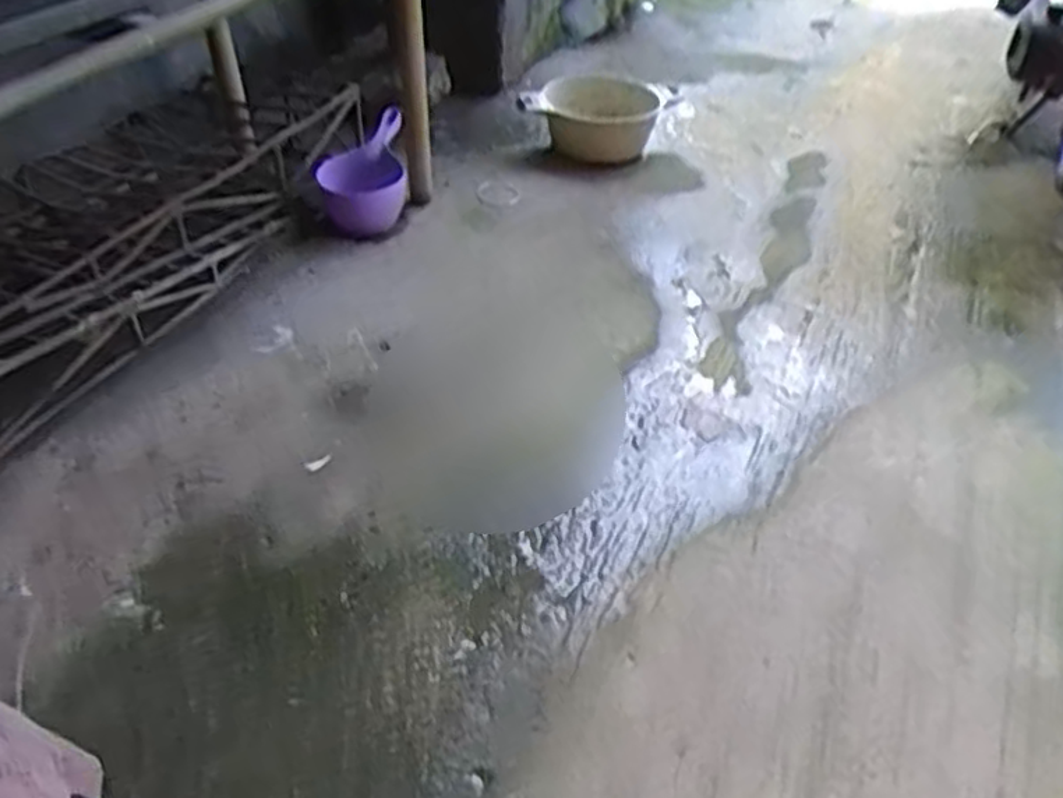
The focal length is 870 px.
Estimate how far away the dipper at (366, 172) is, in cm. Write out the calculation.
Edges: (388, 107), (387, 232)
Actual size ≈ 23.3 cm
Size in the image = √((388 - 387)² + (232 - 107)²) = 125 px
Distance from the camera = focal length · actual size / size in the image = 870 · 23.3 / 125 = 162.2 cm
